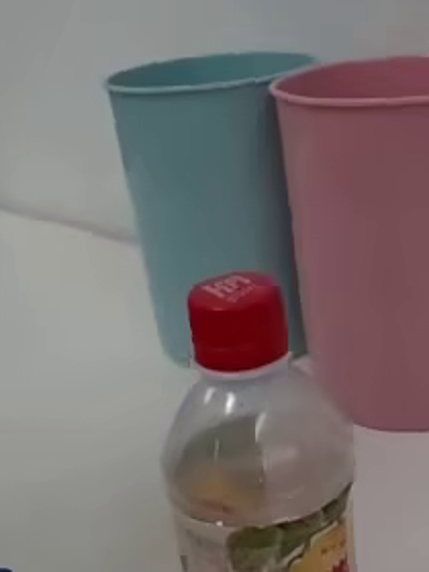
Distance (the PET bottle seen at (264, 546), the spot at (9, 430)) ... 385 millimetres
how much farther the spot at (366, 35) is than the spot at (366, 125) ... 176 millimetres
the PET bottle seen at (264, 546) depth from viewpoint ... 257 millimetres
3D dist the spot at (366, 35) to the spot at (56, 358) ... 366 millimetres
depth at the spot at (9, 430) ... 604 millimetres
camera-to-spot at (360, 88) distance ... 585 millimetres
